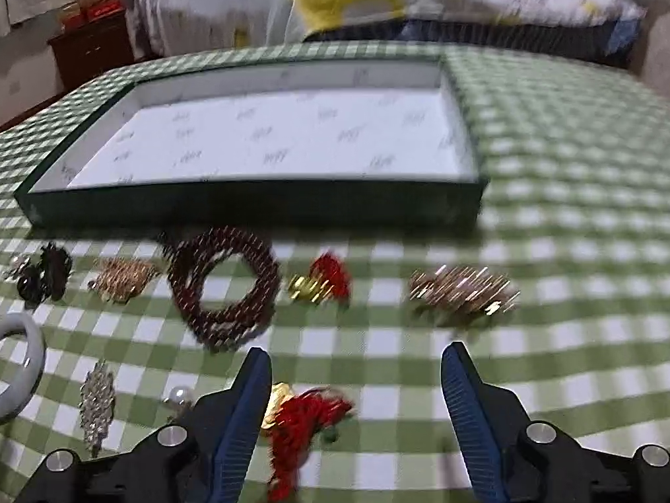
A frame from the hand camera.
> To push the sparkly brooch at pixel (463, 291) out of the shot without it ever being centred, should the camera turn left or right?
Left.
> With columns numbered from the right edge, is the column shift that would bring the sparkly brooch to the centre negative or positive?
Positive.
